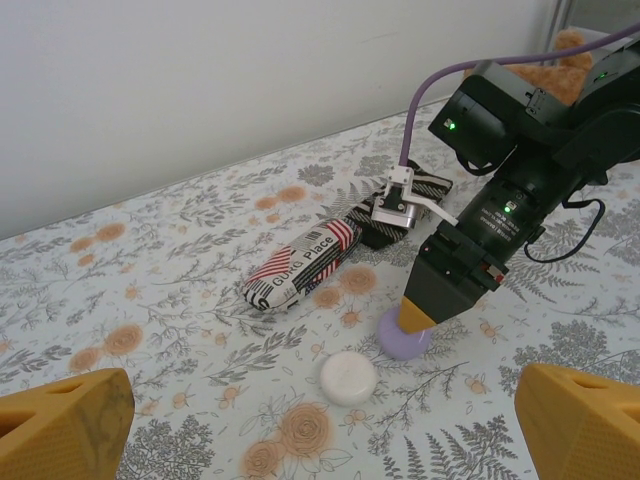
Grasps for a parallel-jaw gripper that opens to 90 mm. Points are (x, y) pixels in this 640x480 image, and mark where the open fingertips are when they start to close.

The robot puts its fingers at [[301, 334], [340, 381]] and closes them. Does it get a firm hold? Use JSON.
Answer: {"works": false, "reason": "finger_hits_object"}

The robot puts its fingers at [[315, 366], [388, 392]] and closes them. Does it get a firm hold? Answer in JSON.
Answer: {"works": true}

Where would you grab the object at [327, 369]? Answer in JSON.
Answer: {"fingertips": [[309, 385], [388, 380]]}

